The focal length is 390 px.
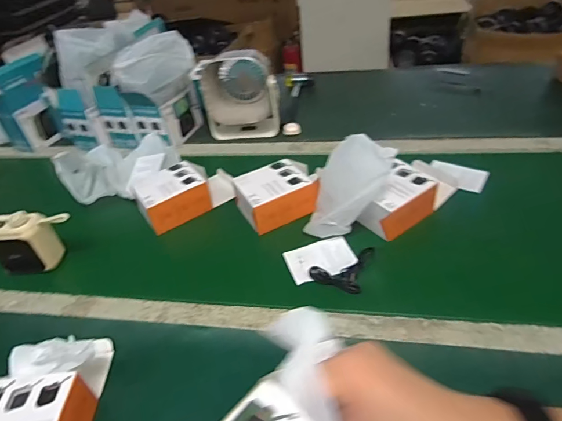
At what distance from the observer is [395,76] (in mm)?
1026

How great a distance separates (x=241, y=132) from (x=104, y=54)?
351 millimetres

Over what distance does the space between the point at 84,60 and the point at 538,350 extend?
0.951 m

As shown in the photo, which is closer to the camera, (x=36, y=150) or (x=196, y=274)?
(x=196, y=274)

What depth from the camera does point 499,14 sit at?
2.060 meters

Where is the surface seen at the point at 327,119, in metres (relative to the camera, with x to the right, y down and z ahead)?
(0.126, -0.245, 1.049)

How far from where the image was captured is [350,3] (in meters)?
2.275

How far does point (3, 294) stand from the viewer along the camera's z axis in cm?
62.1

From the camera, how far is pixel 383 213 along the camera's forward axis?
60.9cm

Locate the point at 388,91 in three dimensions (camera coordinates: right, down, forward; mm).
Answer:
(275, -306, 998)

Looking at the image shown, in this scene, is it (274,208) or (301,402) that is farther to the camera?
(274,208)

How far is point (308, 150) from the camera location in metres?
0.842

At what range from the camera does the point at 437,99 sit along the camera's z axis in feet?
3.220

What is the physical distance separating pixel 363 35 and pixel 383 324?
2329 millimetres

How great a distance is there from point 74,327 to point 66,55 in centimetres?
60.7

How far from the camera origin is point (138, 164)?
2.670 ft

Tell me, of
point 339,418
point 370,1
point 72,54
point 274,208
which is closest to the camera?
point 339,418

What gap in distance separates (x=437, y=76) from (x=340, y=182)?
0.623 meters

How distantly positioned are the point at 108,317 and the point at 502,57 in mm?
1948

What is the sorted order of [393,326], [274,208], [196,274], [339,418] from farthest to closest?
[196,274], [274,208], [393,326], [339,418]

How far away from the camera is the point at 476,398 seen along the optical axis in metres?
0.235

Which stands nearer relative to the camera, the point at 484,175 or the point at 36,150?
the point at 484,175

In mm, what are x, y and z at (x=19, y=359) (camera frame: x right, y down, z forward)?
(-288, 164, 435)
